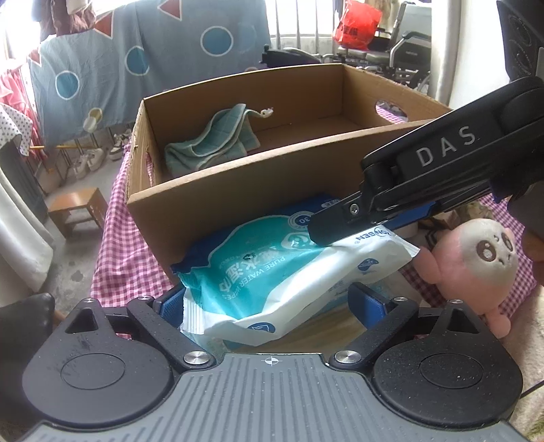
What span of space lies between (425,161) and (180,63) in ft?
5.419

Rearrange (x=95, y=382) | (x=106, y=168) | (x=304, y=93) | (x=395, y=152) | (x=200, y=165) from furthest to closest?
(x=106, y=168) → (x=304, y=93) → (x=200, y=165) → (x=395, y=152) → (x=95, y=382)

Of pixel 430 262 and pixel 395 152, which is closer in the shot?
pixel 395 152

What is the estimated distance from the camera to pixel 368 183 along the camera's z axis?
0.311 ft

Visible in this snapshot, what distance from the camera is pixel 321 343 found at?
0.505 ft

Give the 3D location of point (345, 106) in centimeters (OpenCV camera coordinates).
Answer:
(13.8, -22.5, 43.8)

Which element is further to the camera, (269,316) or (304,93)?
(304,93)

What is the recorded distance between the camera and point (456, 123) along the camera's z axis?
0.063m

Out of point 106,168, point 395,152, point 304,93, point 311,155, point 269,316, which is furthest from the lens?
point 106,168

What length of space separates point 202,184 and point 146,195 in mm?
34

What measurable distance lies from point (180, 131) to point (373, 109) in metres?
0.316

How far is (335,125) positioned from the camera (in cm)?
42.3

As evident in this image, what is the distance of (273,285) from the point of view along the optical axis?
0.424 feet

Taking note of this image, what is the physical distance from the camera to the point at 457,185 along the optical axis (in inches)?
2.82

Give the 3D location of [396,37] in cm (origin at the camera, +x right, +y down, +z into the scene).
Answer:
(76.6, -116.1, 113.3)

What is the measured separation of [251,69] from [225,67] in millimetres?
174

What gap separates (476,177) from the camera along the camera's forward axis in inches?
2.62

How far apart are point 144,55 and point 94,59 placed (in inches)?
13.45

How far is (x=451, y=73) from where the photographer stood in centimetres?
71.2

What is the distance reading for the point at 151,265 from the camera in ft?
0.774

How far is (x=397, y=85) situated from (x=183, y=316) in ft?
1.280

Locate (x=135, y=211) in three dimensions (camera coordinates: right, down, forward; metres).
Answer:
(-0.082, -0.008, 0.136)
